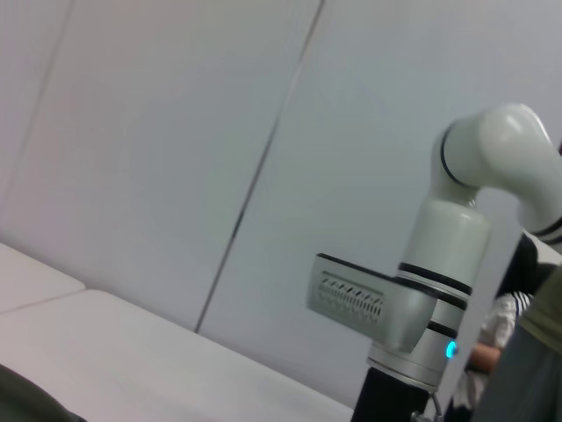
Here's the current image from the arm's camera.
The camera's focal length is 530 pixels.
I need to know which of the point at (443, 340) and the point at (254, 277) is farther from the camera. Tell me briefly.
I think the point at (254, 277).
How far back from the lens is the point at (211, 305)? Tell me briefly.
I'd estimate 833 mm.
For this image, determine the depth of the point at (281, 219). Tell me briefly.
Its depth is about 809 mm.
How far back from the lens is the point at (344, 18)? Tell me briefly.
780 mm or so.
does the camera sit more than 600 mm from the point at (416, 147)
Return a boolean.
True
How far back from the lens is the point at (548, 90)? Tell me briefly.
About 738 mm.
